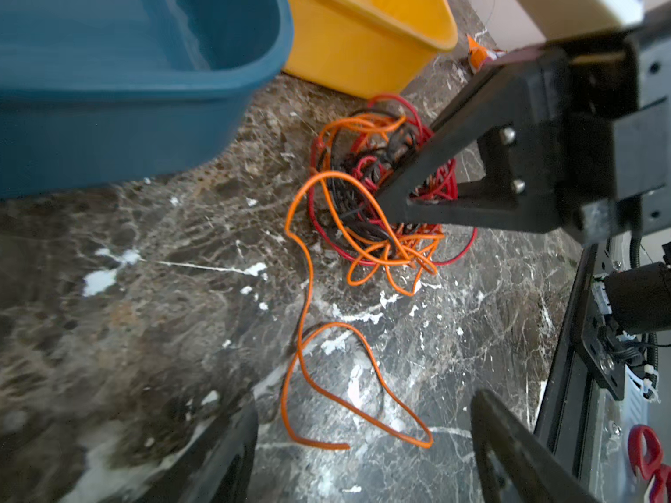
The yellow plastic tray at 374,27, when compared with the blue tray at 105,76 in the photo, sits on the right.
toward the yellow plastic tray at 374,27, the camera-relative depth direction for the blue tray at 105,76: farther
